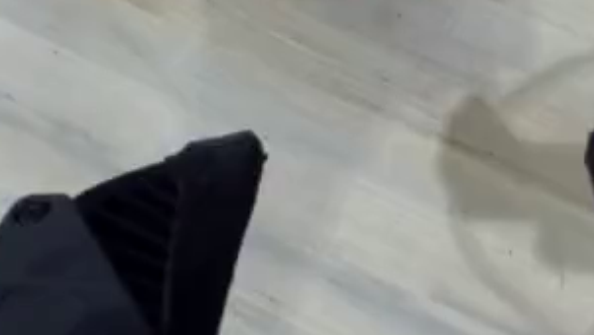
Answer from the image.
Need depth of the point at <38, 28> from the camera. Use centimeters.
51.1 cm
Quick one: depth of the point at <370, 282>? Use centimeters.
45.1 cm
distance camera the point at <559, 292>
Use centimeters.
40.9 cm
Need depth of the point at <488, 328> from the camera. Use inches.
16.8 in
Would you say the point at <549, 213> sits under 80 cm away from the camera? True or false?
true
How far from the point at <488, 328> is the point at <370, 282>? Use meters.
0.076 m
